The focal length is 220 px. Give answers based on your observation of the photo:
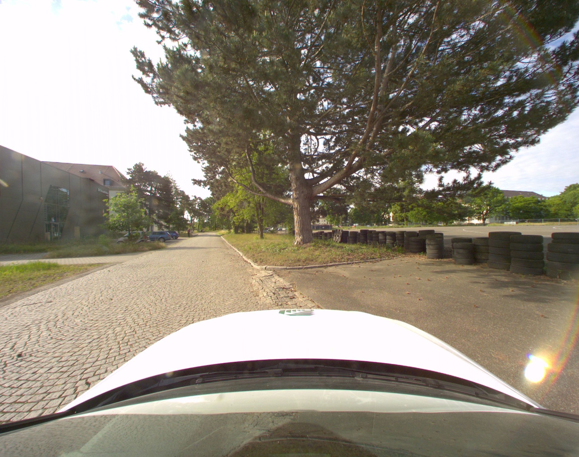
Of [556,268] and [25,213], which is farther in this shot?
[25,213]

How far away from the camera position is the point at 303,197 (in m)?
11.7

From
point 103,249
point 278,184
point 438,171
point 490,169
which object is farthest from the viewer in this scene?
point 278,184

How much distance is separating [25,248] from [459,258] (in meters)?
27.1

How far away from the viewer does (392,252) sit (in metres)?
10.2

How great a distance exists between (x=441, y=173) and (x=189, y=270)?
1238 cm

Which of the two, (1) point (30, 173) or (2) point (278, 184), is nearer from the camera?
(2) point (278, 184)

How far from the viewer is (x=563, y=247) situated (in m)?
5.42

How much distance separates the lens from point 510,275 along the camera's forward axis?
5.87m

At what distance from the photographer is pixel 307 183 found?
12218mm

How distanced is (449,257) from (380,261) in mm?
3038

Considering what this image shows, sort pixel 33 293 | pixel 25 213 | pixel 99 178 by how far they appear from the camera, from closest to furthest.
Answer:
pixel 33 293, pixel 25 213, pixel 99 178

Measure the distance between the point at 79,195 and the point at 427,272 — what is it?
4707cm

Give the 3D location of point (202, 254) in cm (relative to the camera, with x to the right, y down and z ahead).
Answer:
(-541, 162, 1289)

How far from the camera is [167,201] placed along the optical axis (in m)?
54.9

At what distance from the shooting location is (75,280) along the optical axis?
6796 mm

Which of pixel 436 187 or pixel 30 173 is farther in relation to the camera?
pixel 30 173

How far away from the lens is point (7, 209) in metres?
21.9

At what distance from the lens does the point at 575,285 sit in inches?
189

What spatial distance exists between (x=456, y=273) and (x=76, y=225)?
4626 cm

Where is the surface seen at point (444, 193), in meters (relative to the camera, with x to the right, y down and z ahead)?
(8.13, -1.81, 11.70)

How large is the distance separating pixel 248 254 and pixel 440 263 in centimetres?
860

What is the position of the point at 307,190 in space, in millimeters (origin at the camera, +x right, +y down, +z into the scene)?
(727, -1944, 11717)
